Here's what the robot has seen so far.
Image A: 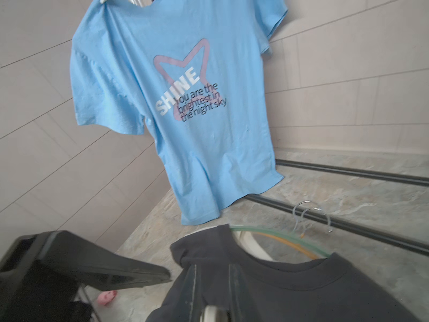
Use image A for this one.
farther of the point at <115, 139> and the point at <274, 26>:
the point at <115, 139>
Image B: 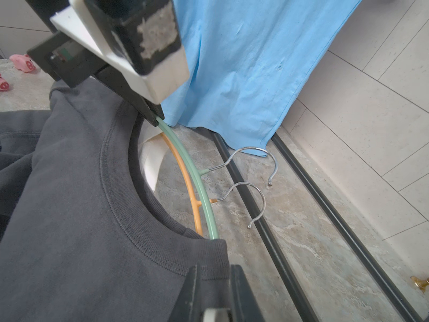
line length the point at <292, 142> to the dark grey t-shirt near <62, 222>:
20.8 inches
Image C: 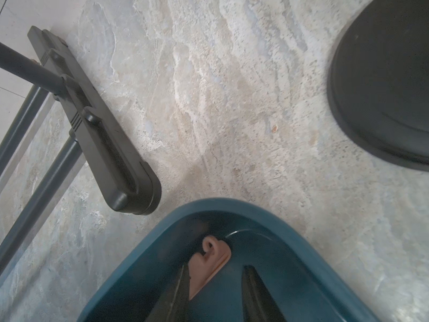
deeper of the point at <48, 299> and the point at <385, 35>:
the point at <48, 299>
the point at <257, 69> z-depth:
6.4 inches
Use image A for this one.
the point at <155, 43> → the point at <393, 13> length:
18.8 inches
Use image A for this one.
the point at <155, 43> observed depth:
16.0 inches
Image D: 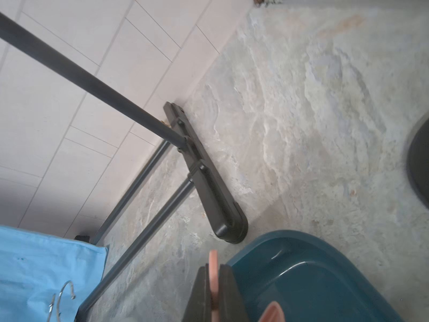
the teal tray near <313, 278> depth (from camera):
6.3 inches
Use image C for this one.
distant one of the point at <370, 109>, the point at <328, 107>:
the point at <328, 107>
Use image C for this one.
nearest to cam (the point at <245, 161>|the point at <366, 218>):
the point at <366, 218>
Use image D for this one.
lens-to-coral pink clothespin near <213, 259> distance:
3.5 inches
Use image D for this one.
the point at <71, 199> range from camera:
21.0 inches
